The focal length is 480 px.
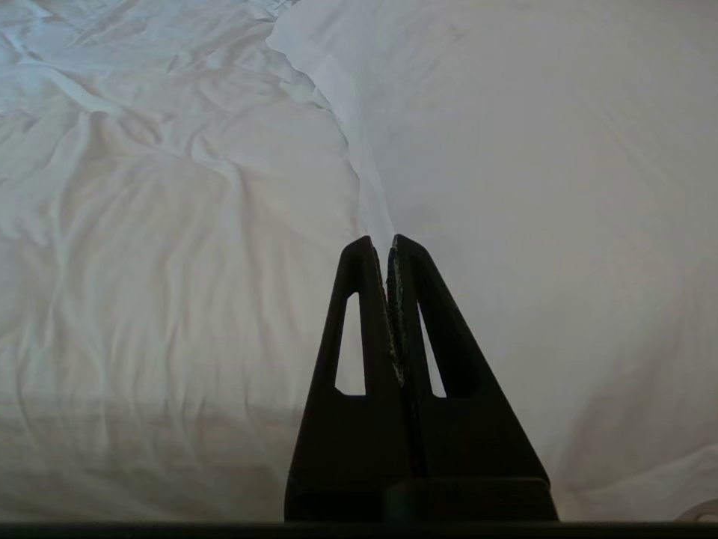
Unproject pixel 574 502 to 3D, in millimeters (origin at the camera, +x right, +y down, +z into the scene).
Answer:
(97, 106, 217)

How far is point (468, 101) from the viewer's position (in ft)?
1.05

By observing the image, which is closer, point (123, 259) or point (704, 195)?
point (704, 195)

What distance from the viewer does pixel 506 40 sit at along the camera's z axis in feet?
1.09

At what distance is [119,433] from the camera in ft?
1.12

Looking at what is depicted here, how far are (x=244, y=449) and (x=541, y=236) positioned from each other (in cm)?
24.1

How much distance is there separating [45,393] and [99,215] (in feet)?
0.61

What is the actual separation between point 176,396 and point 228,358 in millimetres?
45

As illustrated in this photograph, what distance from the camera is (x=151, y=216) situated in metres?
0.47

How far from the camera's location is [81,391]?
348 millimetres

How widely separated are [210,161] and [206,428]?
0.32 meters

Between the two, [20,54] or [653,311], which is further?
[20,54]

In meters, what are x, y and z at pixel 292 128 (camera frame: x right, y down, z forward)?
(-0.083, -0.176, 0.599)

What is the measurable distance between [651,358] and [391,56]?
309 millimetres

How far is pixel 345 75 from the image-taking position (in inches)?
22.51

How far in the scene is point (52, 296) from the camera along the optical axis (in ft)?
1.29

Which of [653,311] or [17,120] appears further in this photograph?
[17,120]

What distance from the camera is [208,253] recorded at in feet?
1.39

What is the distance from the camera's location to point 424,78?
360 millimetres

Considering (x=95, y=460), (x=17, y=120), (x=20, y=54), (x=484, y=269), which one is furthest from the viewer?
(x=20, y=54)

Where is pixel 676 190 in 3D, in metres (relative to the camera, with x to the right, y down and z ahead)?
(0.154, -0.038, 0.234)

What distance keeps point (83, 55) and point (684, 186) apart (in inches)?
35.32

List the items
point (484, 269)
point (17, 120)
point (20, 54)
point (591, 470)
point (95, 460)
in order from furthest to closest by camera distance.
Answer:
point (20, 54) → point (17, 120) → point (95, 460) → point (484, 269) → point (591, 470)
